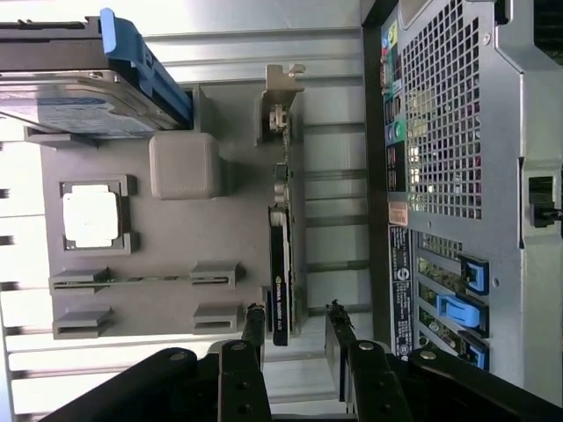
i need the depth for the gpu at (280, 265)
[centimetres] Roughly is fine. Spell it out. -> twenty-two centimetres
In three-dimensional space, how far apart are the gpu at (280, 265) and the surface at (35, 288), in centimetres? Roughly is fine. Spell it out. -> twenty-three centimetres
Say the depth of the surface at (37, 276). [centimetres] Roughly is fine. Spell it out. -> thirty centimetres
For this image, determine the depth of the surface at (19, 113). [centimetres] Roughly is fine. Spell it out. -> nineteen centimetres
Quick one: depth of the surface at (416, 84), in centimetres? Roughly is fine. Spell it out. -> twenty-two centimetres
